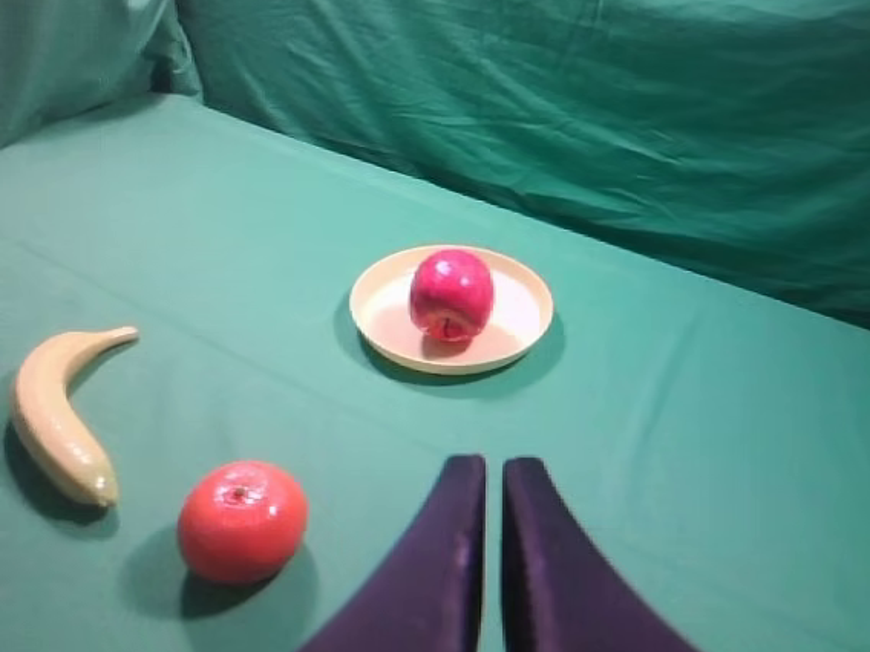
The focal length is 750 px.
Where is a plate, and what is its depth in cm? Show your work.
Location: (523, 314)
Opposite edges: (351, 309), (553, 309)
Size in pixels = 553 - 351 = 202 px
True size ≈ 18.4 cm
Depth = focal length · true size / size in pixels = 750 · 18.4 / 202 = 68.3 cm
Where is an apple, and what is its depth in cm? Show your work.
Location: (242, 516)
Opposite edges: (178, 522), (305, 522)
Size in pixels = 305 - 178 = 127 px
True size ≈ 7.1 cm
Depth = focal length · true size / size in pixels = 750 · 7.1 / 127 = 41.9 cm
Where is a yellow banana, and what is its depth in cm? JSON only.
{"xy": [49, 426], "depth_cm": 49.6}
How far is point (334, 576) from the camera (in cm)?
47.7
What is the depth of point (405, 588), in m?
0.081
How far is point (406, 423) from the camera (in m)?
0.589
